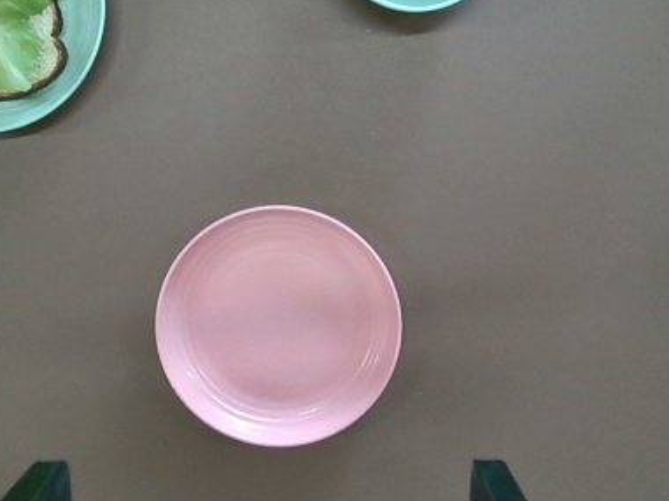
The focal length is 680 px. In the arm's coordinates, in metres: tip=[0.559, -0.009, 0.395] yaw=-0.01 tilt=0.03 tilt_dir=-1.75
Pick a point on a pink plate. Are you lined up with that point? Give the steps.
Pink plate: pixel (277, 324)
Going straight down, the gripper lands at: (305, 240)
Offset right in the image ≈ -0.025 m
Offset up in the image ≈ -0.071 m
Image right, in the arm's axes = (cos(yaw), sin(yaw)) = (cos(-0.01), sin(-0.01)) = (1.000, -0.010)
Image up, in the arm's axes = (-sin(yaw), cos(yaw)) = (0.010, 1.000)
Move = offset right * image right + offset up * image up = -0.025 * (1.000, -0.010) + (-0.071) * (0.010, 1.000) = (-0.026, -0.071) m
Goal = tip + move = (0.559, -0.009) + (-0.026, -0.071) = (0.533, -0.080) m
Distance to move = sqrt((-0.026)^2 + (-0.071)^2) = 0.076 m
Lined up (within 0.02 m)? 0.076 >= 0.02, so no
